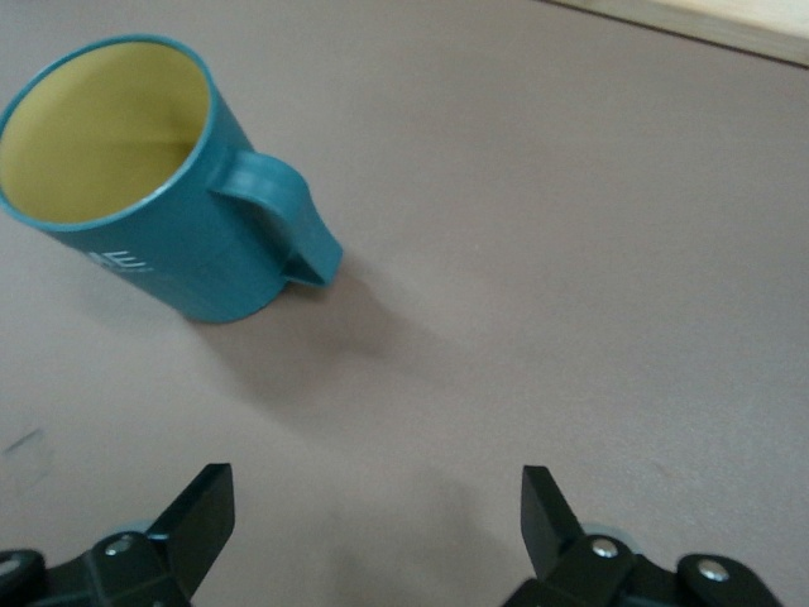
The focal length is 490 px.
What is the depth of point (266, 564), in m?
0.20
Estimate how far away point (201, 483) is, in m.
0.14
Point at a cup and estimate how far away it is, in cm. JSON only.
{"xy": [139, 177], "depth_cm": 22.1}
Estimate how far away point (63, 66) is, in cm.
18.0
